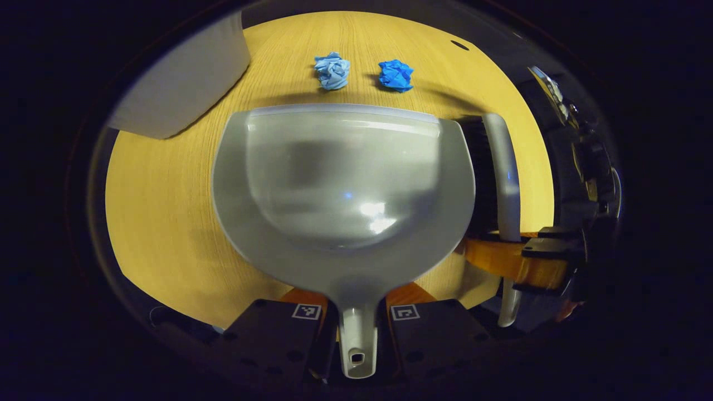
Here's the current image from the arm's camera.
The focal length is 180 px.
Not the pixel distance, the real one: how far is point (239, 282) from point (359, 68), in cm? ~35.6 cm
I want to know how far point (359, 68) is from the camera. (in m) Around 0.185 m.
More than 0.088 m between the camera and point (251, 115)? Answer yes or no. yes
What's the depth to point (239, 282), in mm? Estimated at 152 mm.
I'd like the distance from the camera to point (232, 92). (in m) 0.145 m or so.
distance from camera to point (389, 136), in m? Somewhere near 0.160 m.
